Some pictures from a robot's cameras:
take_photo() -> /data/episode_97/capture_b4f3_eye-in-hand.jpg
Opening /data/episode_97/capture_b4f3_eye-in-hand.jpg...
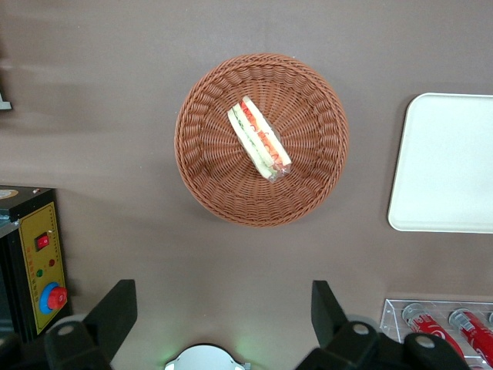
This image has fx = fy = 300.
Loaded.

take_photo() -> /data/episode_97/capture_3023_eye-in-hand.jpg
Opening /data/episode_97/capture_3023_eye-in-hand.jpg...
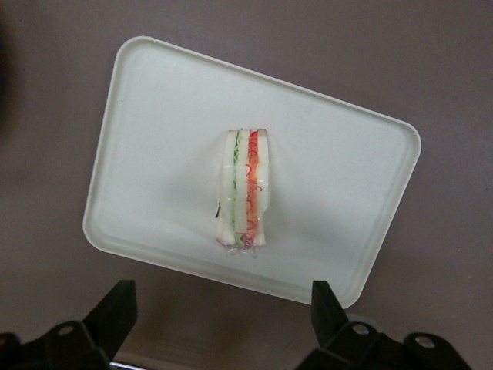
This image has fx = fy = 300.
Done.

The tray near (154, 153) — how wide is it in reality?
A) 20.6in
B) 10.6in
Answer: B
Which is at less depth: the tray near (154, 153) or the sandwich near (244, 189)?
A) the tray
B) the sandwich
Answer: B
